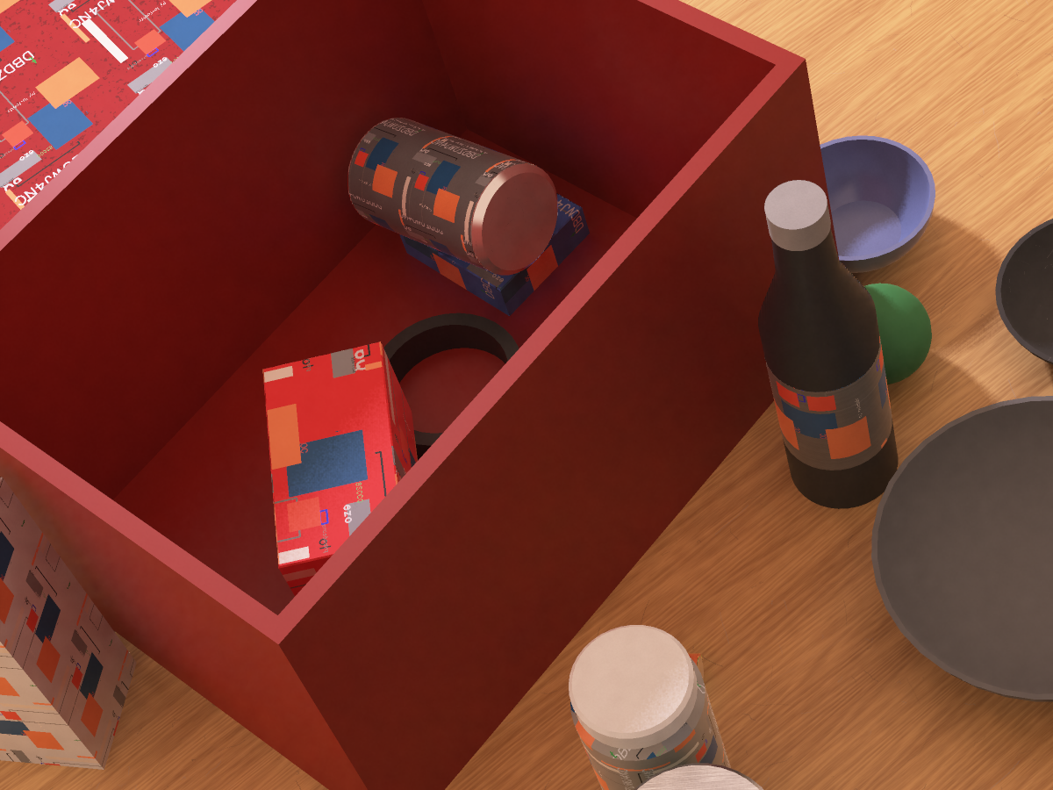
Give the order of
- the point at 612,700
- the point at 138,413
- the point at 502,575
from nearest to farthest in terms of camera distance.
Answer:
the point at 612,700 → the point at 502,575 → the point at 138,413

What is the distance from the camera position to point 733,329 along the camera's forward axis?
127.9 centimetres

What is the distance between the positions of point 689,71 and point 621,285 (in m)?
0.164

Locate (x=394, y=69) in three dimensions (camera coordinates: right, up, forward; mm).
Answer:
(-79, 195, 1433)

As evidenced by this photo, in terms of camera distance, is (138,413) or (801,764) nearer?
(801,764)

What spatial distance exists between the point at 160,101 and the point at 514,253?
0.221 meters

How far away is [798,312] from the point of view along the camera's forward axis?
1181 mm

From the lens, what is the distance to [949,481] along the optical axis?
127.6 cm

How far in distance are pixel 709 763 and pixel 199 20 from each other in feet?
5.272

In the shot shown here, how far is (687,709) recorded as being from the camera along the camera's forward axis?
1.108m

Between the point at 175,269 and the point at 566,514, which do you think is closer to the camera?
the point at 566,514

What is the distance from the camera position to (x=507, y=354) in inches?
54.41

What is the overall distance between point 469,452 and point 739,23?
50.6cm

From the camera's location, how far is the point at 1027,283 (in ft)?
4.430

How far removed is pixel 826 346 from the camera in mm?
1190

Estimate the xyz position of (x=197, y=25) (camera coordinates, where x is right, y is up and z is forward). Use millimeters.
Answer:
(-355, 400, 2579)

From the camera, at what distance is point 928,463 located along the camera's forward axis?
1268 millimetres
